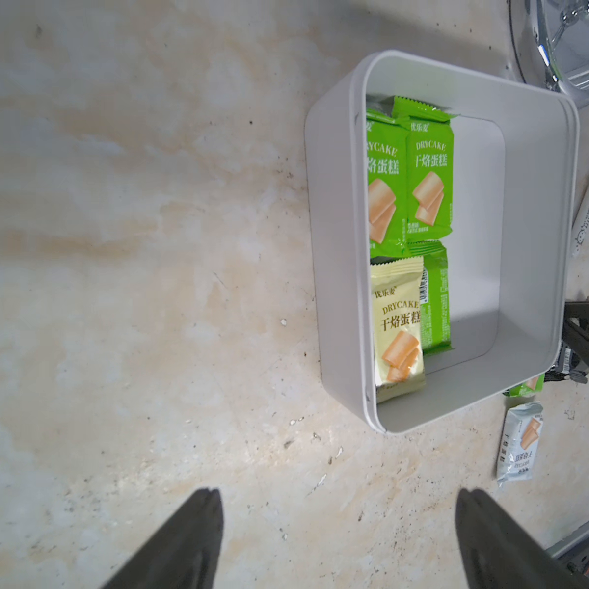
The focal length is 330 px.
In the image, the sideways direction away from the shallow white plastic storage box seen at (516, 121) for the gripper is left.
Of the green cookie packet seen at (431, 133) and the white packet seen at (522, 418), the object located closer to the end-effector's fingertips is the green cookie packet.
Camera depth of the white packet seen at (522, 418) relative to the cream packet seen at (395, 277): farther.
